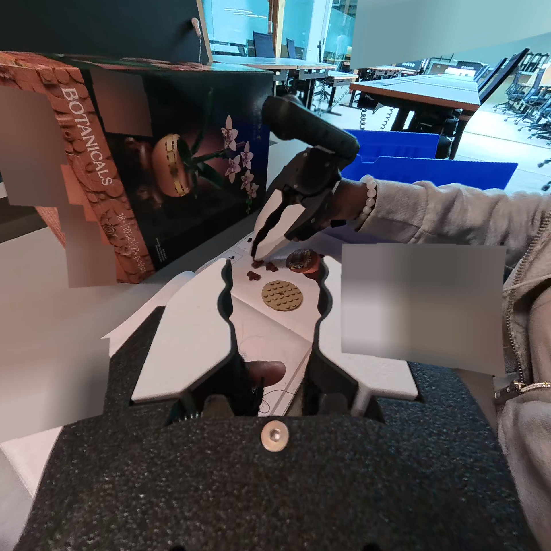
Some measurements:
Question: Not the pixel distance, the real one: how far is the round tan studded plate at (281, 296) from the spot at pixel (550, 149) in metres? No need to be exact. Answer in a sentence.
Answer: Between the round tan studded plate at (281, 296) and the spot at pixel (550, 149), the distance is 5.6 m.

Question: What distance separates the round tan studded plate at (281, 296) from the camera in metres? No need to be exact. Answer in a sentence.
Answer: The round tan studded plate at (281, 296) appears at a camera distance of 0.3 m.

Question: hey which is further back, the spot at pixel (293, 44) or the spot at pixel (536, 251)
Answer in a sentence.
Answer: Of the two, the spot at pixel (293, 44) and the spot at pixel (536, 251), the farther is the spot at pixel (293, 44).

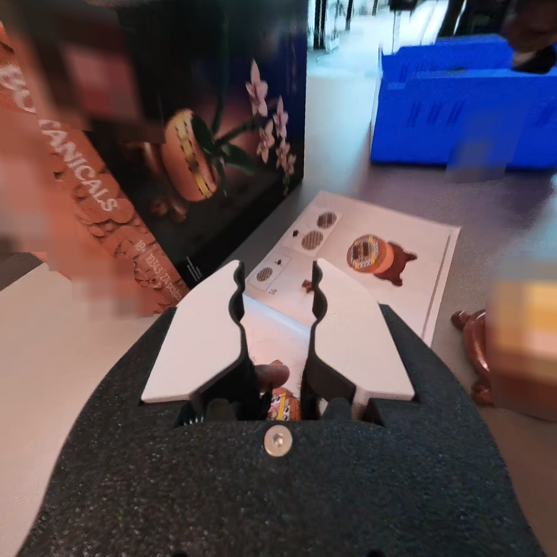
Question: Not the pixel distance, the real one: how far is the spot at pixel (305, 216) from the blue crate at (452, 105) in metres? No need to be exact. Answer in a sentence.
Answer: Between the spot at pixel (305, 216) and the blue crate at (452, 105), the distance is 0.2 m.

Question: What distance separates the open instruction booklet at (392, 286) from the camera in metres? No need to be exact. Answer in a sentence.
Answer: The open instruction booklet at (392, 286) appears at a camera distance of 0.2 m.

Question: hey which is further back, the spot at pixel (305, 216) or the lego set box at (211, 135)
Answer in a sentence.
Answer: Of the two, the spot at pixel (305, 216) and the lego set box at (211, 135), the farther is the spot at pixel (305, 216).

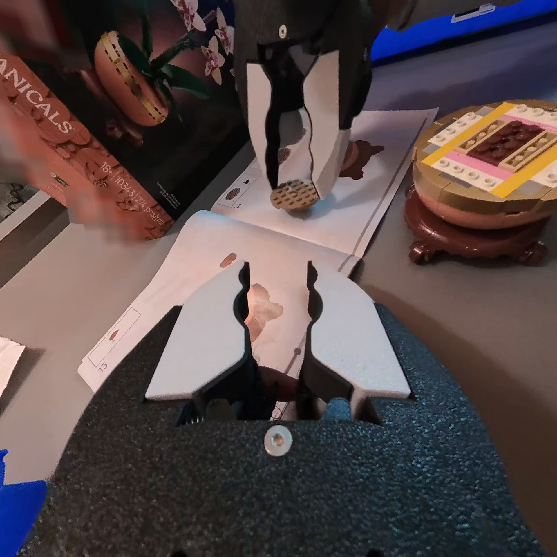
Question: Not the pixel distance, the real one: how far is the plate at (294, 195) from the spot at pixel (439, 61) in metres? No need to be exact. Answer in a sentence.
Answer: Between the plate at (294, 195) and the spot at pixel (439, 61), the distance is 0.3 m.

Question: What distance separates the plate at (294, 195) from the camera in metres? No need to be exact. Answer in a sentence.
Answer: The plate at (294, 195) appears at a camera distance of 0.2 m.

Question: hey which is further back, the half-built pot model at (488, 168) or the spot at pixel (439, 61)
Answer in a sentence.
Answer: Of the two, the half-built pot model at (488, 168) and the spot at pixel (439, 61), the farther is the spot at pixel (439, 61).

